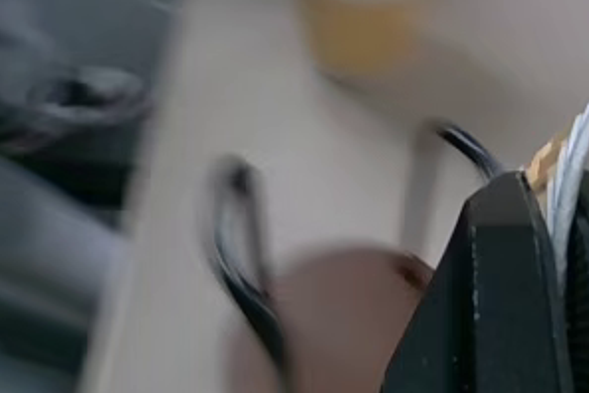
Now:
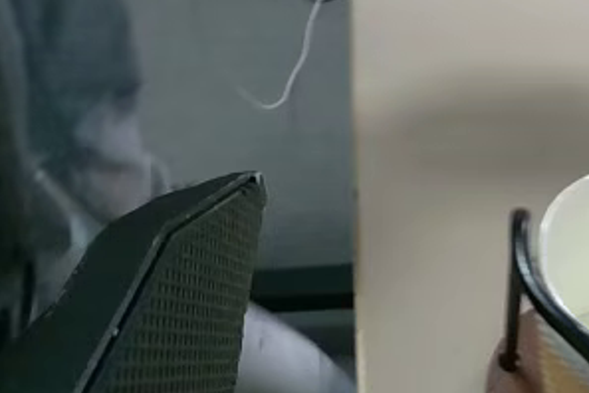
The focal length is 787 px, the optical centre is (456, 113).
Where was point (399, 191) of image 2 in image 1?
[205, 118]
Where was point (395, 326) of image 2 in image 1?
[165, 255]
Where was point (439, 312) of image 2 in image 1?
[214, 247]
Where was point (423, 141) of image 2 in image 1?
[242, 70]
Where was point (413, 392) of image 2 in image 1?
[167, 323]
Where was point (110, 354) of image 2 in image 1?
on the gripper
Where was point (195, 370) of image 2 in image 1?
on the gripper
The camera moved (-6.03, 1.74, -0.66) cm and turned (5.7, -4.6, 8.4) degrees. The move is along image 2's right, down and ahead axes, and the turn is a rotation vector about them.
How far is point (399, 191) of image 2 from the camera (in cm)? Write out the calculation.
Same point in image 1: (205, 118)
Lens distortion: small
Without the rotation = (205, 118) rotated by (-5.7, 4.6, -8.4) degrees = (280, 227)
Parallax in x = 280 - 399 = -119 px
Pixels from centre = 280 - 456 = -176 px
Depth = (focal length * move right - pixels from centre * move ahead) / parallax = (787 * (-6.03) - (-176) * (-0.66)) / (-119) = (-4745.61 - 116.16) / (-119) = -4861.77 / (-119) = 40.9 cm
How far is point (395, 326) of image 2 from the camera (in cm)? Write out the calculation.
Same point in image 1: (165, 255)
Lens distortion: small
Without the rotation = (165, 255) rotated by (-5.7, 4.6, -8.4) degrees = (258, 370)
Parallax in x = 258 - 395 = -137 px
Pixels from centre = 258 - 456 = -198 px
Depth = (focal length * move right - pixels from centre * move ahead) / parallax = (787 * (-6.03) - (-198) * (-0.66)) / (-137) = (-4745.61 - 130.68) / (-137) = -4876.29 / (-137) = 35.6 cm
